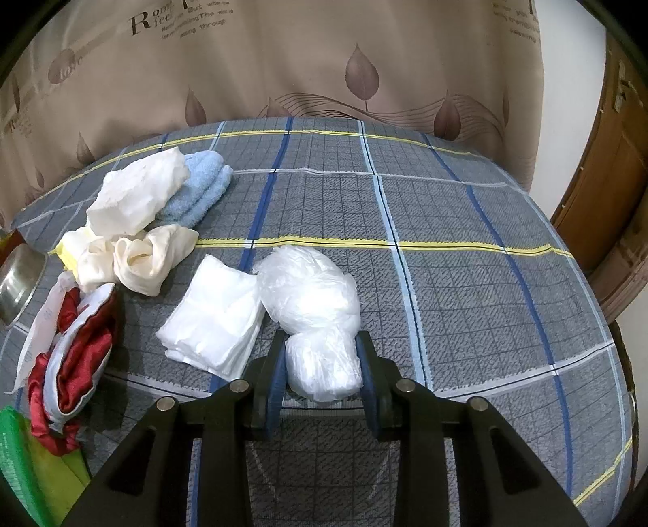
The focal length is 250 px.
i need the depth for the blue towel at pixel (203,191)
Answer in centimeters. Digits only. 18.6
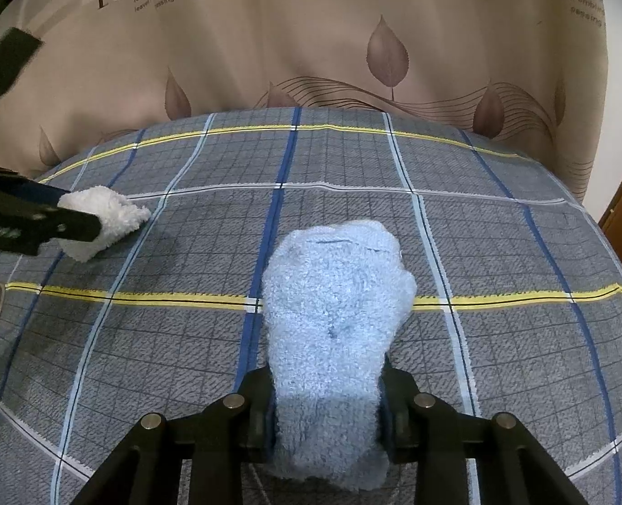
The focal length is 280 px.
i need the depth for the beige leaf-print curtain at pixel (329,50)
Answer in centimeters. Digits only. 26.3
